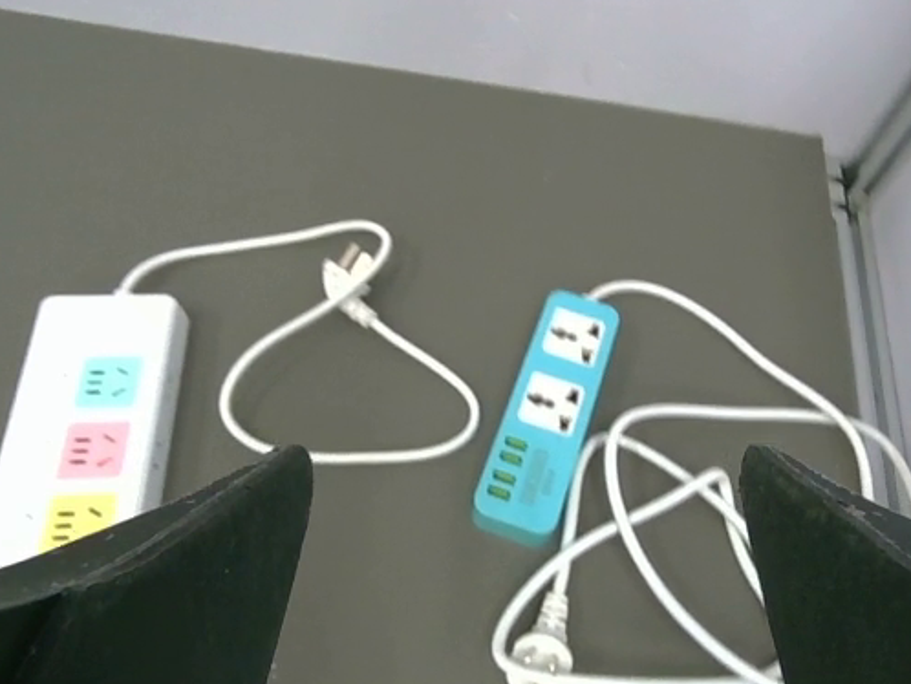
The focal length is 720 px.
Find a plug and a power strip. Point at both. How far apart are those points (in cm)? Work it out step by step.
Plug: at (540, 650), depth ≈ 37.5 cm
Power strip: at (90, 425), depth ≈ 39.6 cm
Offset in the image plane ≈ 27.7 cm
Depth offset = 39.6 − 37.5 = 2.1 cm
Total distance = √(offset in the image plane² + depth offset²) = √(27.7² + 2.1²) = 27.8 cm
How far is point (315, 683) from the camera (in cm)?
37.6
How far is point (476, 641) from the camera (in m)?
0.395
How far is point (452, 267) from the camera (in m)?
0.507
